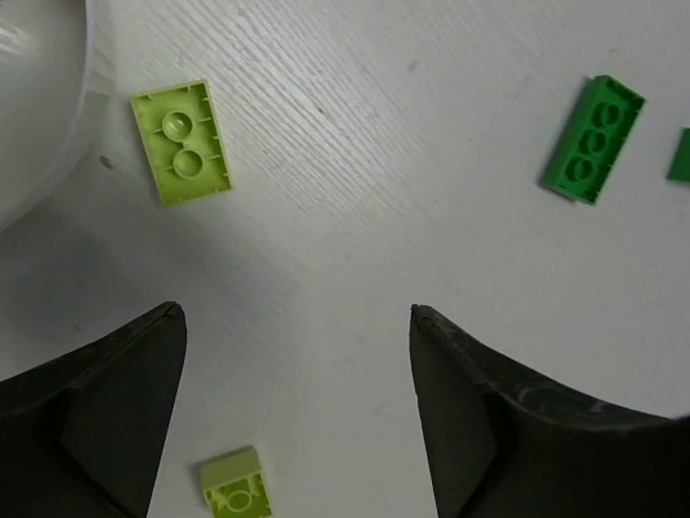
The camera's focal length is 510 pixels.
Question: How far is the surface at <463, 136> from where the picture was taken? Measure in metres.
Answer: The distance from the camera to the surface at <463, 136> is 0.273m.

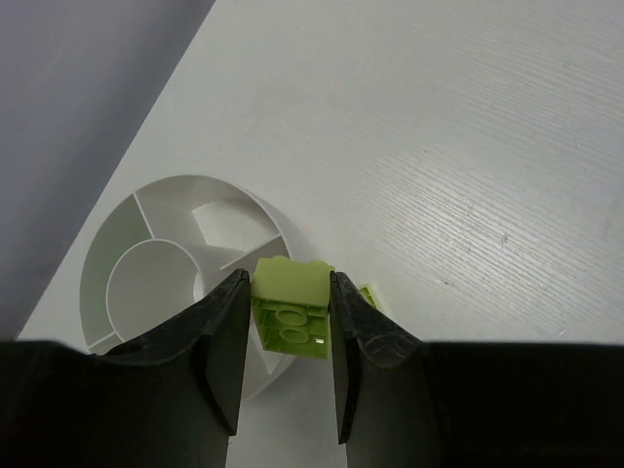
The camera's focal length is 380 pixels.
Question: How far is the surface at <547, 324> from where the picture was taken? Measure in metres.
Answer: The distance from the camera to the surface at <547, 324> is 0.262m.

